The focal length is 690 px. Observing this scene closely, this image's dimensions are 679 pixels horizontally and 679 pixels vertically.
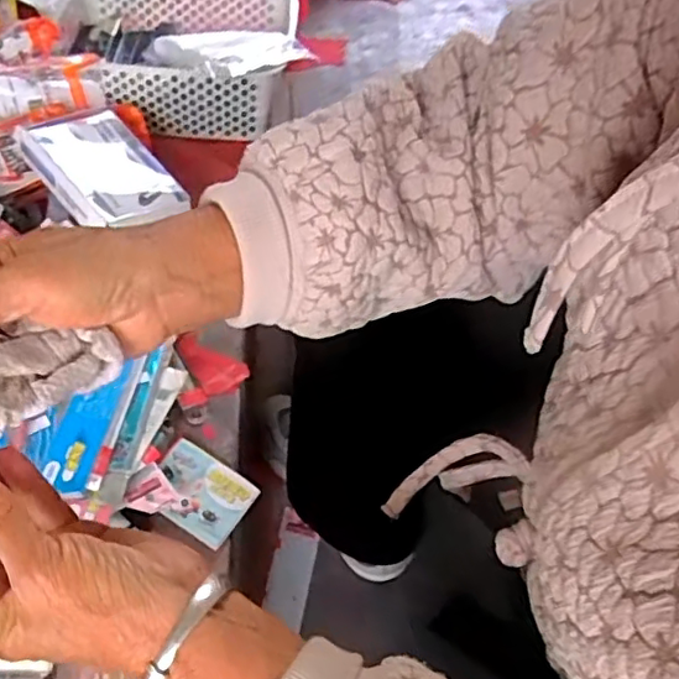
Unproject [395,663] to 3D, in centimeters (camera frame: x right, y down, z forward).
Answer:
(2.0, 11.8, 24.1)

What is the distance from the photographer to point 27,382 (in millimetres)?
272

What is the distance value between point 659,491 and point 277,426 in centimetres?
60.0

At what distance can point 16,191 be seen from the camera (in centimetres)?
75.2

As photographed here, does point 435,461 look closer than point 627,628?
No

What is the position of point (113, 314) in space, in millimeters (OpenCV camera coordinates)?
(-101, -11, 296)

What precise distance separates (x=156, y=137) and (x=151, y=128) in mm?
14

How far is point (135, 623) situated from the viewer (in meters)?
0.222

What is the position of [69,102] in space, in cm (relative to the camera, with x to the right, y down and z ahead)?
(-32.8, -28.0, 83.6)

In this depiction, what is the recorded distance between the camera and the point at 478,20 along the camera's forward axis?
1557mm

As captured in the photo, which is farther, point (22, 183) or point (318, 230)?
point (22, 183)

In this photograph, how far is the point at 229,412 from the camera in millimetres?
648

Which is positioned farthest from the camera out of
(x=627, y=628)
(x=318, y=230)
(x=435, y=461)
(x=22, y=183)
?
(x=22, y=183)

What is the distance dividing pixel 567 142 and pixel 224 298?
0.158 m

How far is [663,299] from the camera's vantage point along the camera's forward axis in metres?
0.251

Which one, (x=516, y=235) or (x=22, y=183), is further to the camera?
(x=22, y=183)

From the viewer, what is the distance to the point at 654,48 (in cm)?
29.0

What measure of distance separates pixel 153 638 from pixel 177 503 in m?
0.348

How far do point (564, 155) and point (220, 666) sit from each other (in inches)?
9.95

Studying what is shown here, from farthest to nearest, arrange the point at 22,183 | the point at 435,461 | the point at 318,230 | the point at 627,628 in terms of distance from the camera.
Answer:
the point at 22,183, the point at 435,461, the point at 318,230, the point at 627,628

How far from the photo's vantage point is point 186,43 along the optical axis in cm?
86.6

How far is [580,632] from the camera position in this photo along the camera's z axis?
0.218 meters

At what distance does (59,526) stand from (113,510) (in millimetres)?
274
